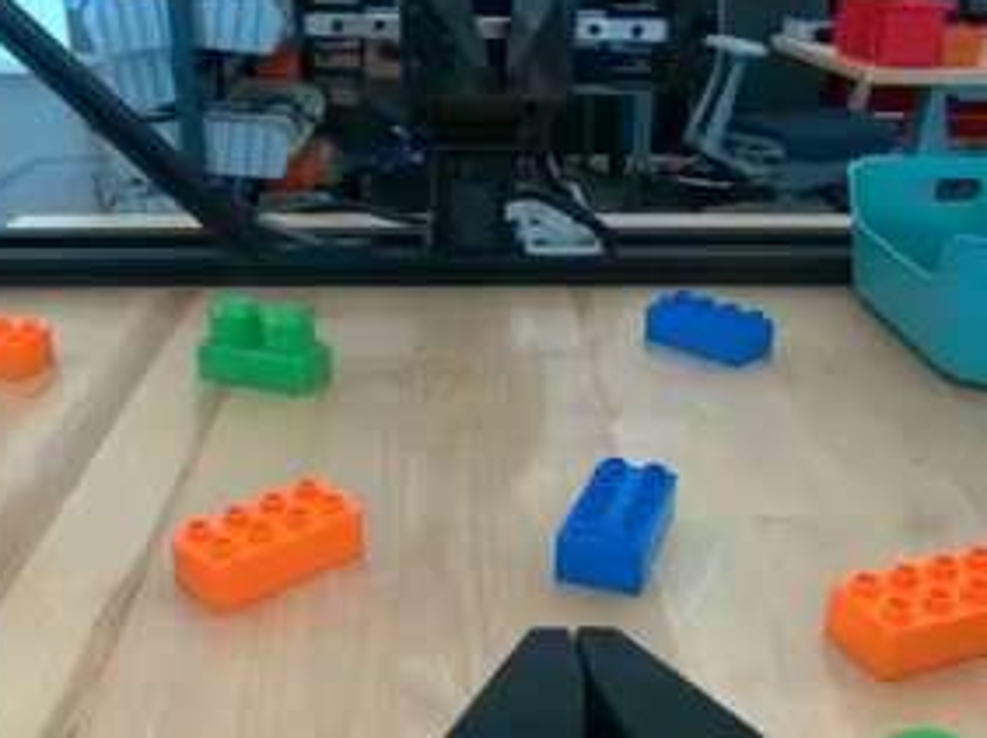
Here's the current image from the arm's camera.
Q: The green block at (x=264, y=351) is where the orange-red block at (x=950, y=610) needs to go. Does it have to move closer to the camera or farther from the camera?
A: farther
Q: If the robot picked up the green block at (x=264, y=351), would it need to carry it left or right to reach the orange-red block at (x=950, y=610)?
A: right
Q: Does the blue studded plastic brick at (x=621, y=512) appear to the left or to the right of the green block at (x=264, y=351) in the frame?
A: right
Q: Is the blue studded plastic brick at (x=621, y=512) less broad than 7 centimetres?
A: yes
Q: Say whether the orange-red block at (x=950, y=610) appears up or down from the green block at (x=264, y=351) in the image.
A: down
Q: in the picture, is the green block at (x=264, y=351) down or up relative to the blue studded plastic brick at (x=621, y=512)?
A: up
